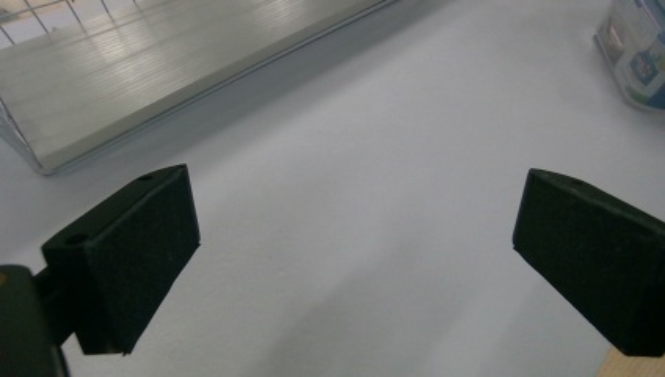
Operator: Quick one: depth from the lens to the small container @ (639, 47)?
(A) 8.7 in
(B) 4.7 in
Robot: A
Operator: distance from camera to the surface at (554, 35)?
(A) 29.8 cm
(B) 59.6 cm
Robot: A
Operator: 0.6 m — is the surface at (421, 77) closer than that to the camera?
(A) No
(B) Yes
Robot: B
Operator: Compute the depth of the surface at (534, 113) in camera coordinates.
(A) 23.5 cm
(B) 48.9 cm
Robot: A
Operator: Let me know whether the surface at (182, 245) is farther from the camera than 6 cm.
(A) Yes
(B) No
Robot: A
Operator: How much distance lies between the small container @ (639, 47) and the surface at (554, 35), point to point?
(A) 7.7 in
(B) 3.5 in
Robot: B
